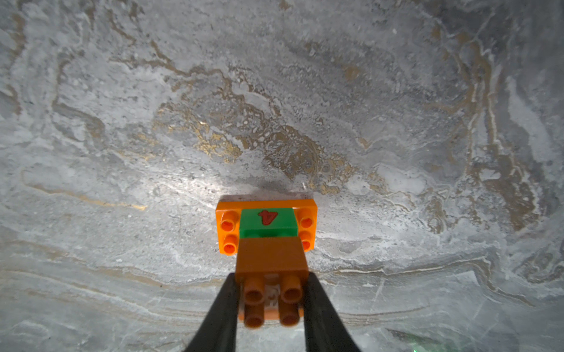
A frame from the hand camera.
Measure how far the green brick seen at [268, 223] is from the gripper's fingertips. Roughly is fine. 3 cm
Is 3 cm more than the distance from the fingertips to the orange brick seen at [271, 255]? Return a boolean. true
